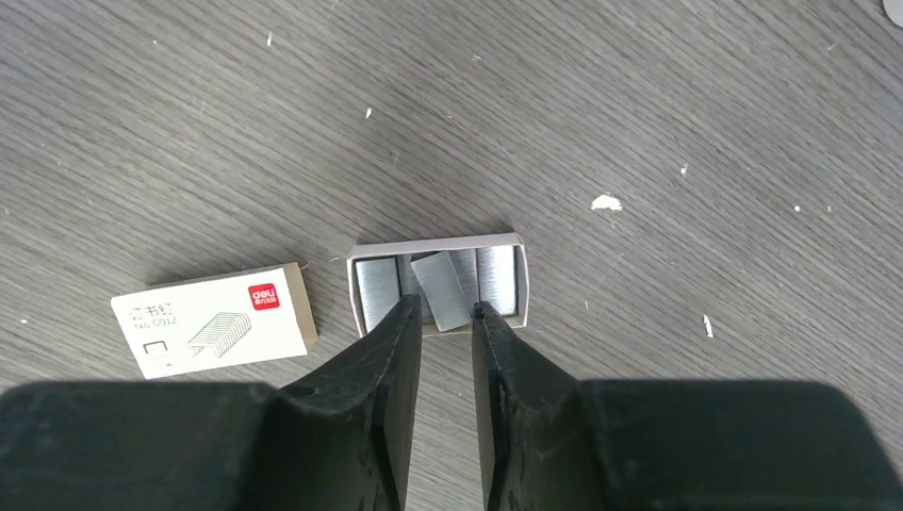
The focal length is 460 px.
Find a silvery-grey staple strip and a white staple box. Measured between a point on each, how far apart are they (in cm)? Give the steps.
Silvery-grey staple strip: pixel (433, 268), depth ≈ 14.8 cm
White staple box: pixel (224, 319), depth ≈ 14.6 cm
Difference in the image plane ≈ 6.9 cm
Depth difference = 14.8 - 14.6 = 0.2 cm
Straight-line distance = sqrt(difference in the image plane^2 + depth difference^2) = sqrt(6.9^2 + 0.2^2) = 6.9 cm
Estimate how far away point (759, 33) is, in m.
0.140
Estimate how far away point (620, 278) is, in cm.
16.5
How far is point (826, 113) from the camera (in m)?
0.149
